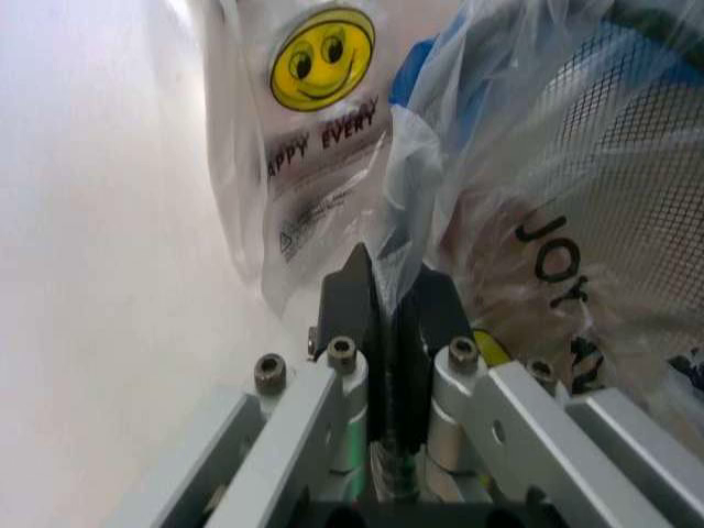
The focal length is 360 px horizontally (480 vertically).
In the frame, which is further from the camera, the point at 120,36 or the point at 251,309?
the point at 251,309

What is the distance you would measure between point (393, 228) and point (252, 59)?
0.30 meters

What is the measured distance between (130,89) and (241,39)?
0.11 m

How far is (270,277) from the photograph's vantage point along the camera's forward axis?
1.336 ft

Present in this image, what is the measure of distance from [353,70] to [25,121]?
29.7 centimetres

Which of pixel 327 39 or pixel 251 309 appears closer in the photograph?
pixel 327 39

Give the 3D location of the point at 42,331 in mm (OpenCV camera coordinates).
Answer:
(-321, 50, 368)

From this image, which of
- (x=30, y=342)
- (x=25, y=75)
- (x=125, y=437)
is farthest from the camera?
(x=125, y=437)

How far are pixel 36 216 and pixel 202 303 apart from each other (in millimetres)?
168

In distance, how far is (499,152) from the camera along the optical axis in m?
0.16

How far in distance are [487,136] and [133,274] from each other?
0.38 metres

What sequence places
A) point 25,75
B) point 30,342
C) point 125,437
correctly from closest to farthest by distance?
point 25,75
point 30,342
point 125,437

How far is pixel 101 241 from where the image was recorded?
14.27 inches

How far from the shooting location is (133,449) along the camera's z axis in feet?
1.52

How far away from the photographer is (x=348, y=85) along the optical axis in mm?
373

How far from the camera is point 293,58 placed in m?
0.36

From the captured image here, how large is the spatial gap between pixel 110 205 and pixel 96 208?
0.49 inches

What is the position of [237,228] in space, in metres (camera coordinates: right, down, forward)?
(-0.117, -0.030, 0.368)

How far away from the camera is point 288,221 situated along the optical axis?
42.3 cm

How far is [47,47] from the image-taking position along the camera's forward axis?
0.29m

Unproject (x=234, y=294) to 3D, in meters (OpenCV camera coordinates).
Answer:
(-0.144, 0.025, 0.446)

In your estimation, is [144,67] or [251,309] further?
[251,309]

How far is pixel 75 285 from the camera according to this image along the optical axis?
1.202ft
